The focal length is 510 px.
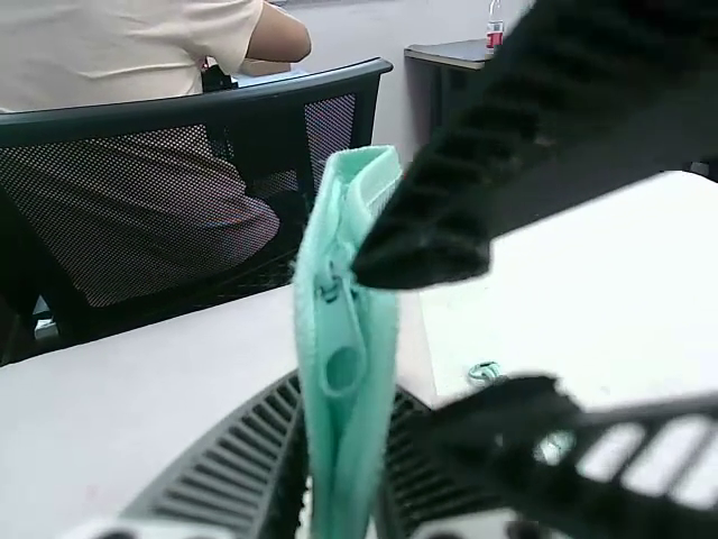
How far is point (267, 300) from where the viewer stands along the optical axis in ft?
1.15

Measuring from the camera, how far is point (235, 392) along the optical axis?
29.2 centimetres

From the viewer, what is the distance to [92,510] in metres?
0.24

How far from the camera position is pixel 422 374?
0.29 m

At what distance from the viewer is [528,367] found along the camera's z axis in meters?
0.30

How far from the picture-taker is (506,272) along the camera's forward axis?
0.36 m
